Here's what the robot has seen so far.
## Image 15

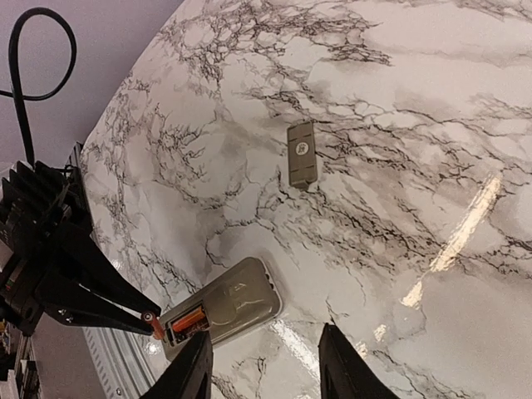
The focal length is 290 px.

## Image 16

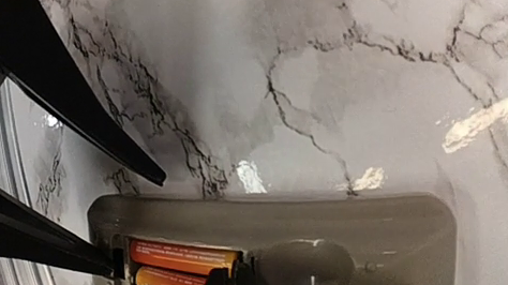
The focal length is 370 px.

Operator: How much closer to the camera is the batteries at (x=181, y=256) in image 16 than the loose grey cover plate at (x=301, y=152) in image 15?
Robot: 121 millimetres
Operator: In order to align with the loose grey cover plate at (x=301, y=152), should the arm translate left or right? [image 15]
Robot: Right
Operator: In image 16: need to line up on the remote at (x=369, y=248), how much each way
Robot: Right 36 millimetres; up 15 millimetres
